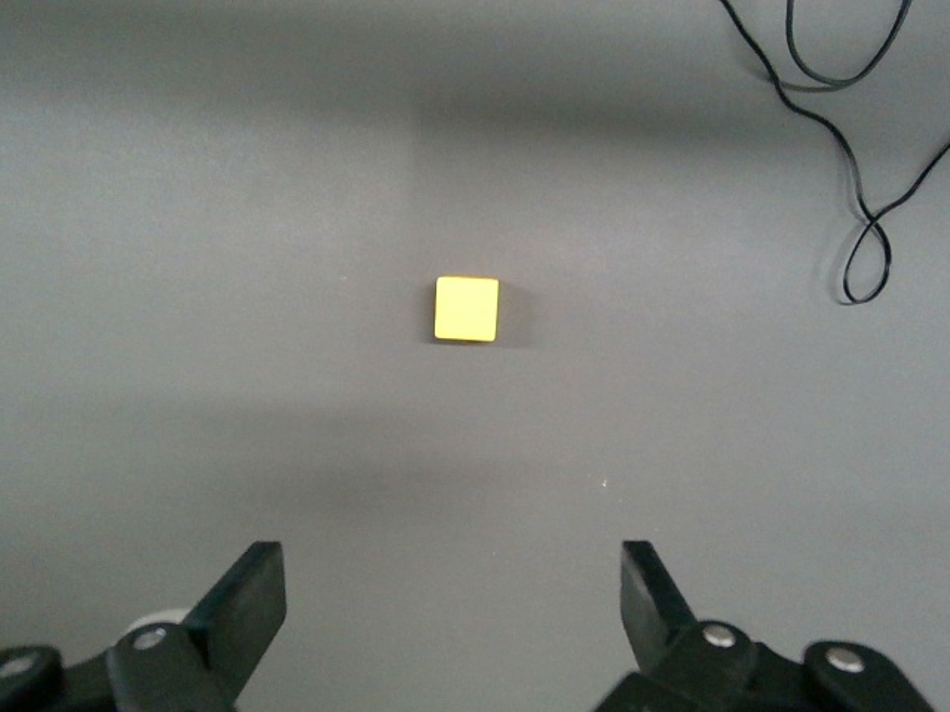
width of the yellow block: 5.1 centimetres
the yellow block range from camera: 48.1 centimetres
